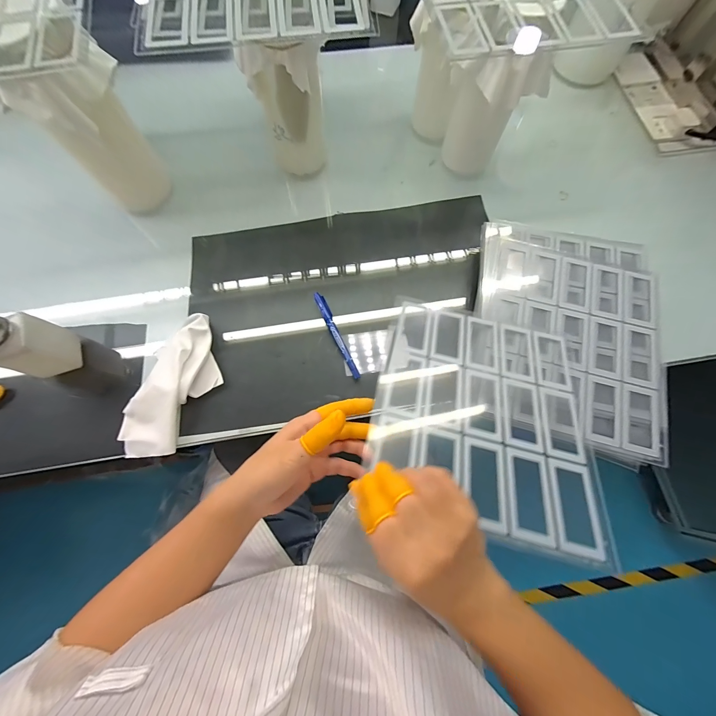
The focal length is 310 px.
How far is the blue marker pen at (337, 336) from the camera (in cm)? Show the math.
Edges: (316, 292), (357, 379)
Physical span across the view ≈ 13.5 cm
Apparent span = sqrt((357 - 316)^2 + (379 - 292)^2) = 96 px
Distance = focal length * physical span / apparent span = 310 * 13.5 / 96 = 43.6 cm
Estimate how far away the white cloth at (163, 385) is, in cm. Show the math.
Edges: (211, 330), (125, 456)
Physical span across the view ≈ 19.9 cm
Apparent span = sqrt((211 - 125)^2 + (456 - 330)^2) = 153 px
Distance = focal length * physical span / apparent span = 310 * 19.9 / 153 = 40.3 cm
